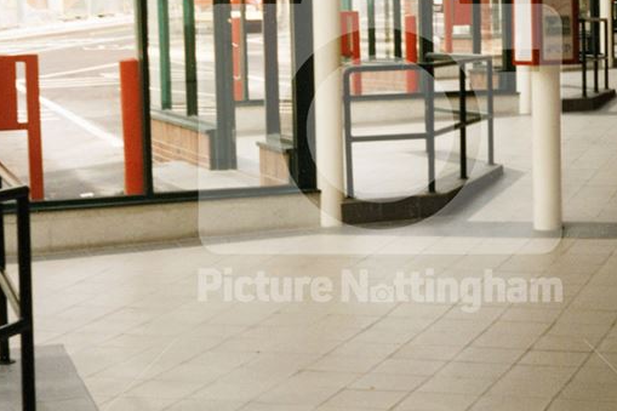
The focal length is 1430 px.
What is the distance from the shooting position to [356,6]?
54.4 feet

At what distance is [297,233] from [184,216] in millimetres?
776

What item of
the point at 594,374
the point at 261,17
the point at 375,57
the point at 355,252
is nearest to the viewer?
the point at 594,374

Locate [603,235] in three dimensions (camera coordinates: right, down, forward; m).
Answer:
(1.91, 0.20, 9.17)

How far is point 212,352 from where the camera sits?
22.1ft

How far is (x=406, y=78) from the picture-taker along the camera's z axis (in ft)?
57.0

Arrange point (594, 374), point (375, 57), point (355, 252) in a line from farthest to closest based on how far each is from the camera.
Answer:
1. point (375, 57)
2. point (355, 252)
3. point (594, 374)

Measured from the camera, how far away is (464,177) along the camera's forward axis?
36.2ft

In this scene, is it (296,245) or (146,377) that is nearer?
(146,377)

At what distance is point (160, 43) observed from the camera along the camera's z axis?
10.6 m

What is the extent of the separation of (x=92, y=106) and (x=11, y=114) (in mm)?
730

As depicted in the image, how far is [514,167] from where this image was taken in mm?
12478

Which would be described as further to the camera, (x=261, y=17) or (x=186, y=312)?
(x=261, y=17)

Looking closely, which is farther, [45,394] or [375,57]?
[375,57]

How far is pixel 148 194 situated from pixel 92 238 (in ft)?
1.64

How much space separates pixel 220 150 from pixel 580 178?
3072 millimetres

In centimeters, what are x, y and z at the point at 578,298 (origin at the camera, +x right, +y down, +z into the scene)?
(142, 49, 747)

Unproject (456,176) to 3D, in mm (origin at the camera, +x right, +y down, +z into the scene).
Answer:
(1183, -232, 11371)

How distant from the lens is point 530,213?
10.1 meters

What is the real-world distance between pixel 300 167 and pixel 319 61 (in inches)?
30.5

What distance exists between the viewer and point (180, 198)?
980cm

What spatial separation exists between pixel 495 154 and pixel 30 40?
526cm

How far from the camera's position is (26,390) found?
5.42m
